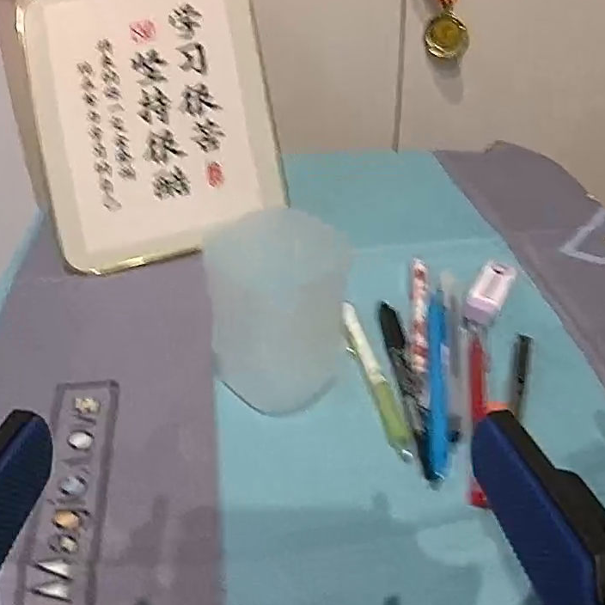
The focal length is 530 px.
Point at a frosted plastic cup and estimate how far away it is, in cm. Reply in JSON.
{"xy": [278, 267], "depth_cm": 29.4}
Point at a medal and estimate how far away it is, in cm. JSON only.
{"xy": [445, 34], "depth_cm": 63.2}
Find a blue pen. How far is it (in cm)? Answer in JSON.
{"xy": [436, 465], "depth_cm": 25.0}
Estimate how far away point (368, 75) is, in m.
0.688
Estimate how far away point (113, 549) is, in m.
0.225
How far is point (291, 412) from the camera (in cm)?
29.5
